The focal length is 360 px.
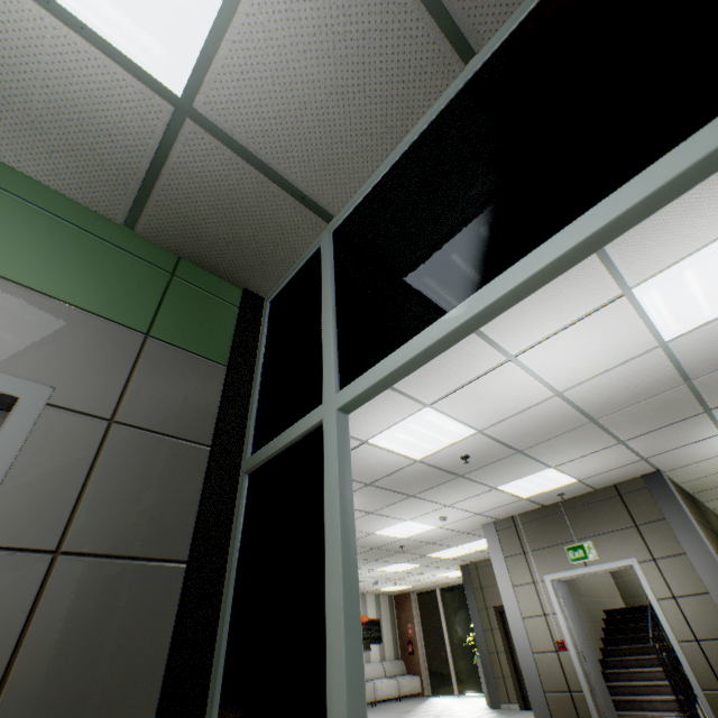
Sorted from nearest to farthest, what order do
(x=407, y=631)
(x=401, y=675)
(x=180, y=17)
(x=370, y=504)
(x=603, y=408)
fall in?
(x=180, y=17)
(x=603, y=408)
(x=370, y=504)
(x=401, y=675)
(x=407, y=631)

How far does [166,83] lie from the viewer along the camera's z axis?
1.60 meters

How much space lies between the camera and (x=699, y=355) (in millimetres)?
3508

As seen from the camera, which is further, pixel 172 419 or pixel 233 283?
pixel 233 283

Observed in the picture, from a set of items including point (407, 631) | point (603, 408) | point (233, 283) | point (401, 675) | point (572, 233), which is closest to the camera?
point (572, 233)

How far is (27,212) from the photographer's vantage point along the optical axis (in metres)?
1.74

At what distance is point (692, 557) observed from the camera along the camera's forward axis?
5266mm

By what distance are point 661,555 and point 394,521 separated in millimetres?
4263

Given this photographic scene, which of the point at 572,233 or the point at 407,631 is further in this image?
the point at 407,631

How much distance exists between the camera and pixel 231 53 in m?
1.54

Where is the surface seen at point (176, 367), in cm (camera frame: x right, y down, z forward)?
(-94, 4, 185)

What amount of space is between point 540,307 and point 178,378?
2616 mm

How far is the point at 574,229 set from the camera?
34.4 inches

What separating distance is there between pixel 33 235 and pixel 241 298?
3.49 feet

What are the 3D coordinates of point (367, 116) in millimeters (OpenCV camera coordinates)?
(41, -1185, 1752)

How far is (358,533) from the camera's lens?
299 inches

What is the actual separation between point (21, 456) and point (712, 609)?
775 centimetres

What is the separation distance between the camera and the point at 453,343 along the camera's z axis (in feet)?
3.63

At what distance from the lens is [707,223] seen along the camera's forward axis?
237cm

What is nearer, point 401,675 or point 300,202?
point 300,202

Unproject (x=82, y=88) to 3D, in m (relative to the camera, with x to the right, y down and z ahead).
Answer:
(-1.22, -1.20, 1.59)

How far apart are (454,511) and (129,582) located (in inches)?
258

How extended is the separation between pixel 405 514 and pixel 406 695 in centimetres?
1212
